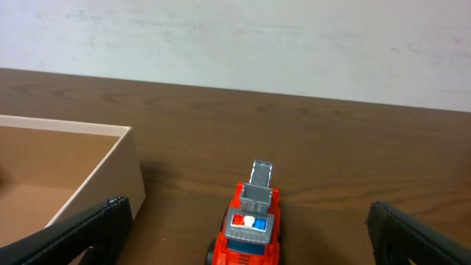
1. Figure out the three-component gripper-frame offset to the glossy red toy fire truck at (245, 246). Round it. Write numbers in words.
Left by zero centimetres, then down by eleven centimetres, then forward by eight centimetres
